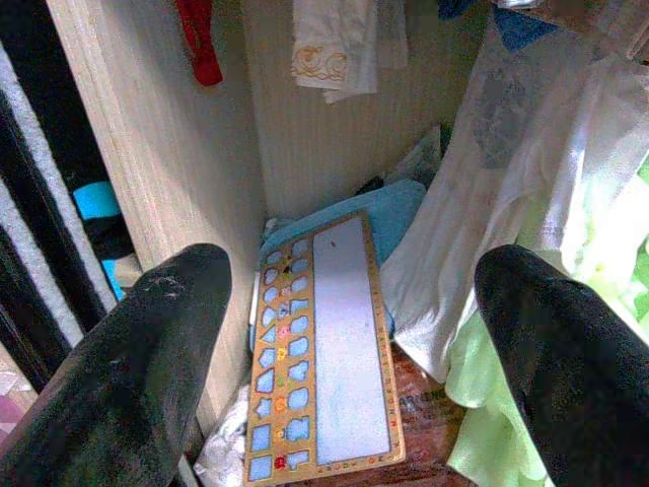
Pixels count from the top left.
Q1. Find the distance between point (217, 66) and the camera.
A1. 445 millimeters

Q2. What's the distance to point (567, 261) from the camera position?
A2. 317 millimeters

Q3. Report the depth value at point (499, 279).
A3. 91 millimeters

Q4. Give the depth of point (411, 139) relative to the camera.
A4. 633 millimeters

Q5. Let me check the distance from point (217, 66) to point (169, 467).
A5. 449 millimeters

Q6. Report the depth value at point (293, 237).
A6. 690 millimeters

Q7. Would you say point (587, 99) lies more than 100 millimeters from where the camera is?
A7. yes

Q8. What is the depth value of point (169, 467)?
A8. 70 millimeters

